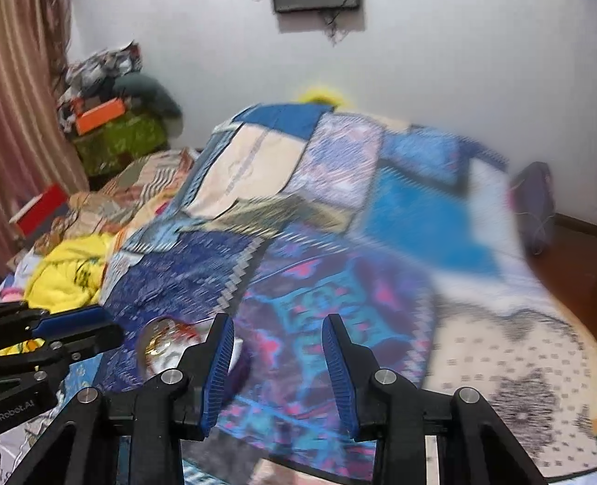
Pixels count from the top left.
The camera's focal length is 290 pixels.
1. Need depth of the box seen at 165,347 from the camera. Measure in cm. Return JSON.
{"answer_cm": 22.9}
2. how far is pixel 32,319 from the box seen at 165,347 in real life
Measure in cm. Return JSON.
{"answer_cm": 12.8}
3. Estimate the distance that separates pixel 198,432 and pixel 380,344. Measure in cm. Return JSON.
{"answer_cm": 21.4}
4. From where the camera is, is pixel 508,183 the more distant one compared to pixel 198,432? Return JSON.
{"answer": true}
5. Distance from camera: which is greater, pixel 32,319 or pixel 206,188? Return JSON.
{"answer": "pixel 206,188"}
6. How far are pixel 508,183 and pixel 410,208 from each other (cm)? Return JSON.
{"answer_cm": 32.2}
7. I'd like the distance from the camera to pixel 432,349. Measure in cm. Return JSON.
{"answer_cm": 23.7}
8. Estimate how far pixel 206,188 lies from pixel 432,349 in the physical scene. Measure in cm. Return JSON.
{"answer_cm": 49.6}
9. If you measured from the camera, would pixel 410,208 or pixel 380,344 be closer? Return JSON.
{"answer": "pixel 380,344"}
